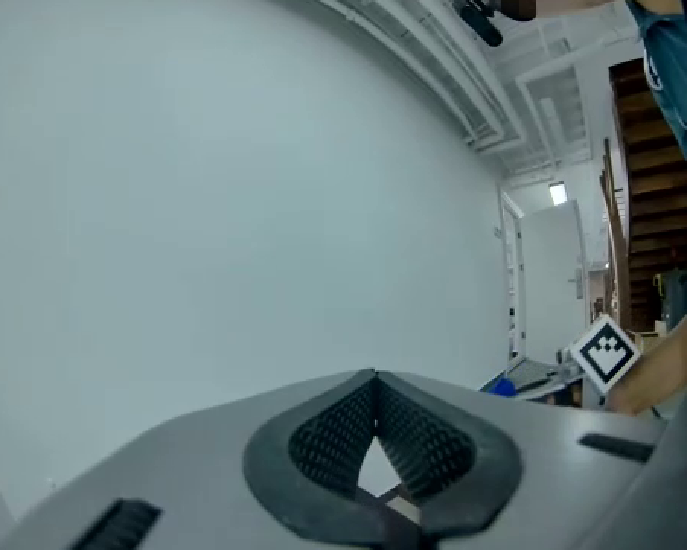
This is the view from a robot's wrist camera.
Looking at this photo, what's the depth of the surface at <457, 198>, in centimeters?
146.3 centimeters.
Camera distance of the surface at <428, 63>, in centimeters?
115.0 centimeters.
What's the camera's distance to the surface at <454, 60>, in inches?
37.7 inches.
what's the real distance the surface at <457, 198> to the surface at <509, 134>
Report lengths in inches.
37.6 inches.
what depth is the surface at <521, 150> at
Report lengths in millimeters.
1830 millimeters.
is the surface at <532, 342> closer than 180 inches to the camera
Yes.
